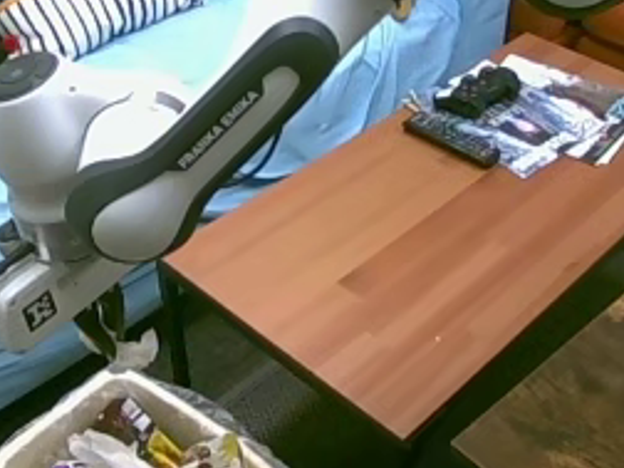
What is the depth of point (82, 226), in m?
0.761
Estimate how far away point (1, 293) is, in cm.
86.0
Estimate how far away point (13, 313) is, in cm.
86.6
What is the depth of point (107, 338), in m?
0.987
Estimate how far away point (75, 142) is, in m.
0.822
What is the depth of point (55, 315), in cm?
90.9
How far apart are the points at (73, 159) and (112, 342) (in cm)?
25.5
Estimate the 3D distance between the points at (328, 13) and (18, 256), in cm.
36.8
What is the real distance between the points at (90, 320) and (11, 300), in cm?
11.3
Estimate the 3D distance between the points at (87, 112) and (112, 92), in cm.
2.7
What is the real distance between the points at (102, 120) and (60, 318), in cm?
22.0
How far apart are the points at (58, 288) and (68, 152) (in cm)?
15.5
